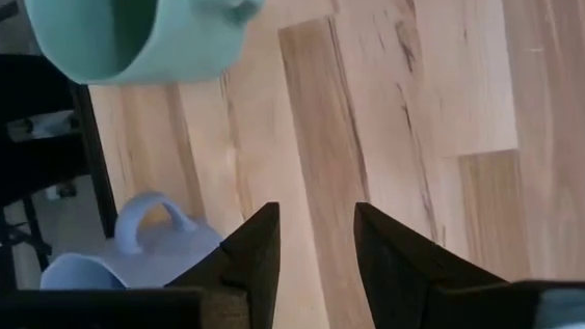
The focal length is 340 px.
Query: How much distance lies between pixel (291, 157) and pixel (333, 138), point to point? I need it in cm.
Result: ~3.3 cm
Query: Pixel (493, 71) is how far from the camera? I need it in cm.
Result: ~19.2 cm
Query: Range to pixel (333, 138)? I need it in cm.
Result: ~22.9 cm
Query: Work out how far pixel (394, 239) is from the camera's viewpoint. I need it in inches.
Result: ~3.1 in
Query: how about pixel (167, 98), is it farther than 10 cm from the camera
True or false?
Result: true
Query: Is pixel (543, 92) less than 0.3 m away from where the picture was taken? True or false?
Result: true
